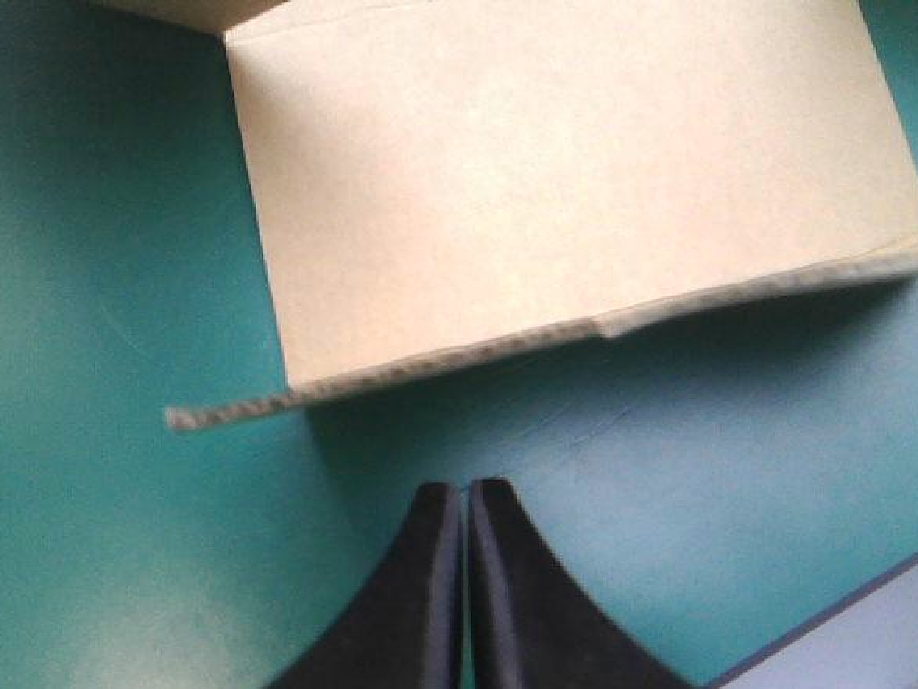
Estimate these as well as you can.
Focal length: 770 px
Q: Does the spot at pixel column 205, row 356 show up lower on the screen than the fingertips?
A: No.
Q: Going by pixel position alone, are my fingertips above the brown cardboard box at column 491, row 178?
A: No.
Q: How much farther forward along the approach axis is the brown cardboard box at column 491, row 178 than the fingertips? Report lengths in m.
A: About 0.117 metres.
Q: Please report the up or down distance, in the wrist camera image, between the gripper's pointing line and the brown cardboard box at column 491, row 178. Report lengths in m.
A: Around 0.037 metres up, I think.
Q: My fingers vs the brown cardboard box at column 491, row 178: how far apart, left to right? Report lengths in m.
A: Close to 0.009 metres right.
